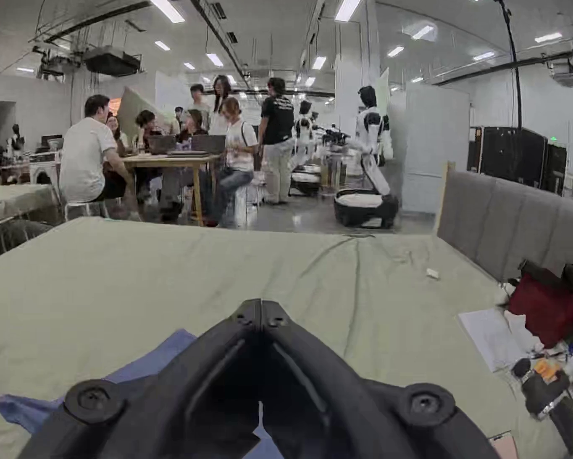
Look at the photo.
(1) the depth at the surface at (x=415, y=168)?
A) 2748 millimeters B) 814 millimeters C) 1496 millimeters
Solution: A
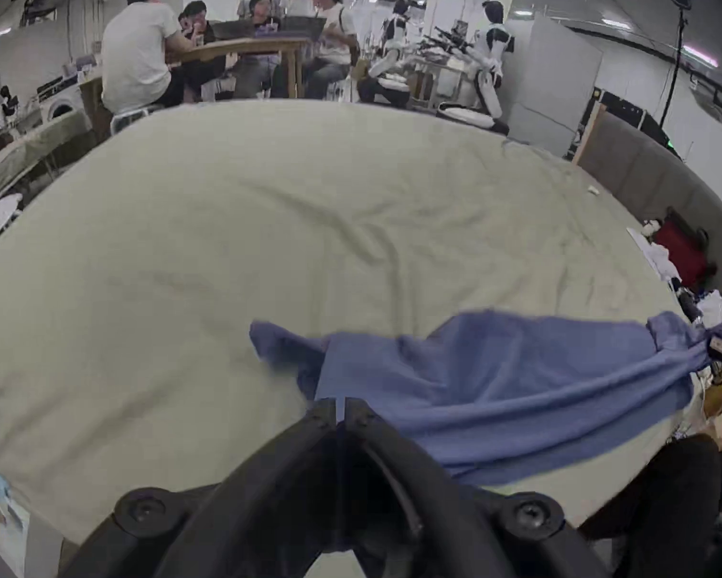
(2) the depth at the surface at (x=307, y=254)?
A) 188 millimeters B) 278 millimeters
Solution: B
